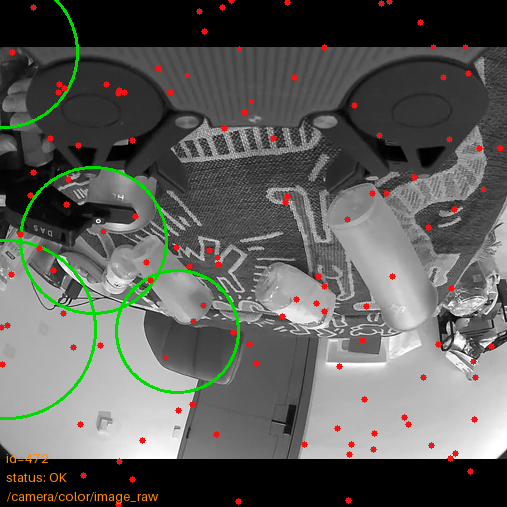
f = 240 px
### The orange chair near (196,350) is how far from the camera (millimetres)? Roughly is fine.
Approximately 856 millimetres

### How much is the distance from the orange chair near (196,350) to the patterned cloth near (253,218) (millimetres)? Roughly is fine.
Approximately 775 millimetres

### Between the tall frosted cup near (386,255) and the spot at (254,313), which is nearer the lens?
The tall frosted cup near (386,255)

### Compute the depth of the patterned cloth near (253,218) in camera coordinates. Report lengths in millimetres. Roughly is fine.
Approximately 269 millimetres

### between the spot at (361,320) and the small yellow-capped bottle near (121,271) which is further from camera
The spot at (361,320)

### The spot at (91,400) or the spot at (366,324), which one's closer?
The spot at (366,324)

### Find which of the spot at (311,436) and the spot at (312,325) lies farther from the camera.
The spot at (311,436)

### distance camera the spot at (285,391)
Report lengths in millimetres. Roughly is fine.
Approximately 1420 millimetres

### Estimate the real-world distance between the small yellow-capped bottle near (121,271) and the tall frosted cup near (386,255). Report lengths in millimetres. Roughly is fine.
Approximately 385 millimetres

